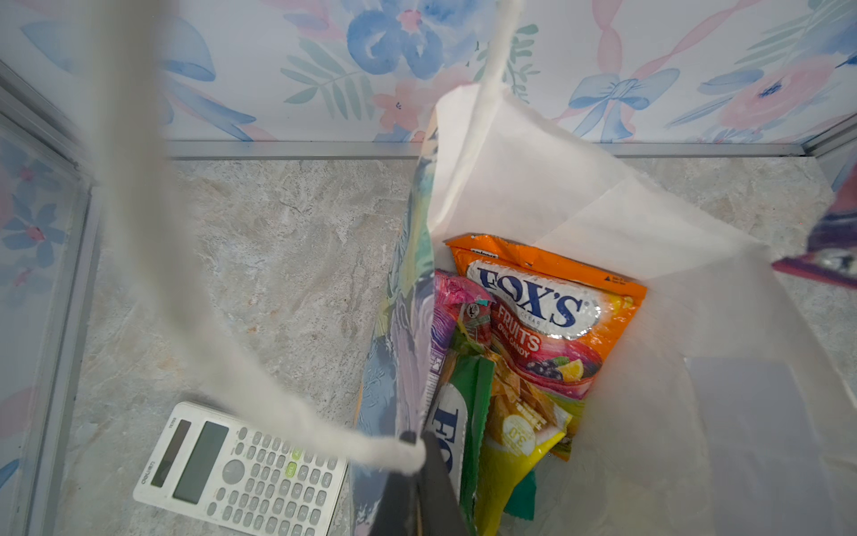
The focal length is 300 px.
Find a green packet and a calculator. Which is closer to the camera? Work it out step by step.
Green packet: at (462, 400), depth ≈ 16.9 cm
Calculator: at (224, 473), depth ≈ 26.8 cm
Depths: 16.9 < 26.8
Closer: green packet
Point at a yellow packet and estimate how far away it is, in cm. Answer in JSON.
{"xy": [528, 423], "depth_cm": 16.9}
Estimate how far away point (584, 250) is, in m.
0.176
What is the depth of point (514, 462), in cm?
16.1
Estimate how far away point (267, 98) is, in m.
0.347
